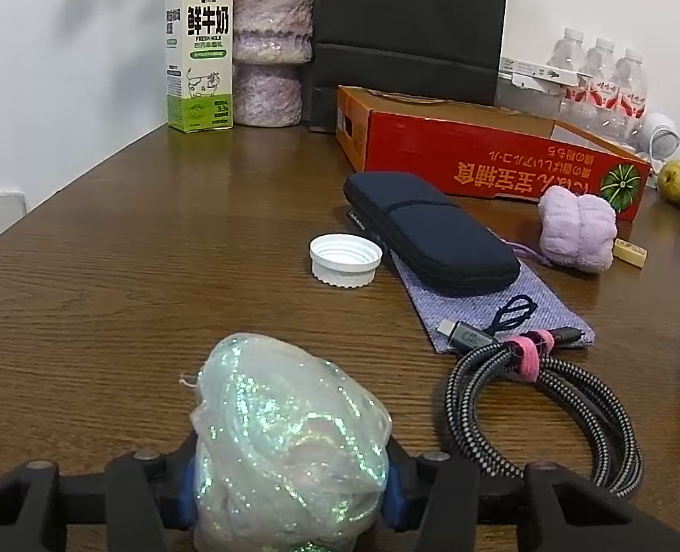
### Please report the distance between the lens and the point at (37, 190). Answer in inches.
32.1 in

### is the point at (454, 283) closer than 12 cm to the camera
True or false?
False

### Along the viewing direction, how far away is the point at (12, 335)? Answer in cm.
20.2 cm

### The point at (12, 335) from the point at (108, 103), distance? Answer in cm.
68.2 cm

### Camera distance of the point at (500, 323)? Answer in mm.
229 mm

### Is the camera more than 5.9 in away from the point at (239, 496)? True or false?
False

